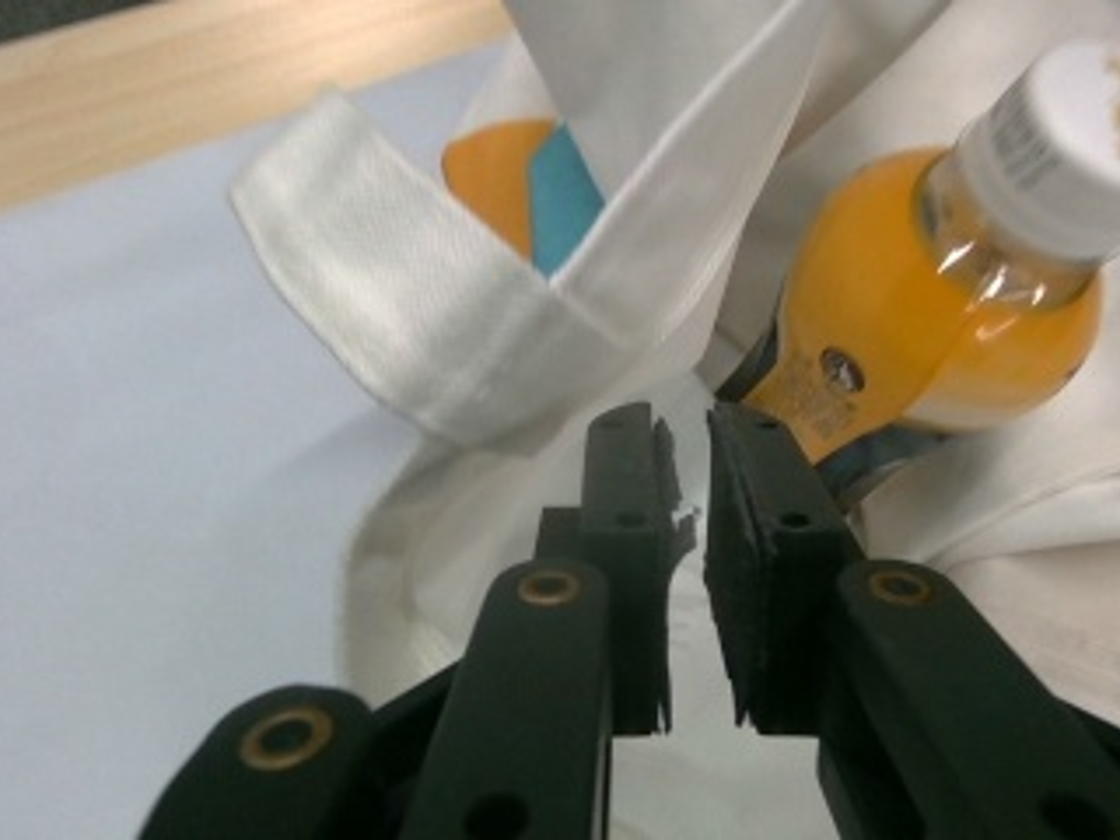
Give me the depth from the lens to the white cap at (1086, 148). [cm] Approx. 10.9 cm.
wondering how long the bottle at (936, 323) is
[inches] Approx. 3.1 in.
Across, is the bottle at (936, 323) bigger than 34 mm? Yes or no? Yes.
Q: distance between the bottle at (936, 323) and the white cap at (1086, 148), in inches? Approx. 1.4 in.
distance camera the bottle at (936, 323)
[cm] Approx. 13.6 cm.
